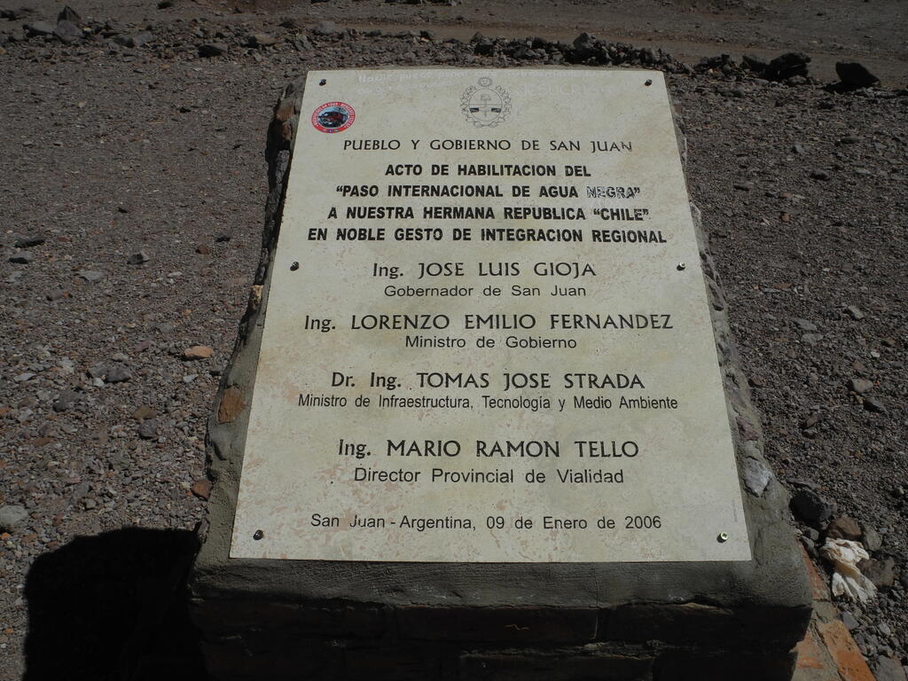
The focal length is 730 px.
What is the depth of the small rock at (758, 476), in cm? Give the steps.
Opposite edges: (756, 459), (756, 496)
Real span: about 5.3 cm
Apparent span = 496 - 459 = 37 px
Distance from the camera = focal length * real span / apparent span = 730 * 5.3 / 37 = 104.6 cm
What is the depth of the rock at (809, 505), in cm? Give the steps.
Opposite edges: (791, 497), (829, 520)
Real span: about 12.0 cm
Apparent span = sqrt((829 - 791)^2 + (520 - 497)^2) = 44 px
Distance from the camera = focal length * real span / apparent span = 730 * 12.0 / 44 = 199.1 cm
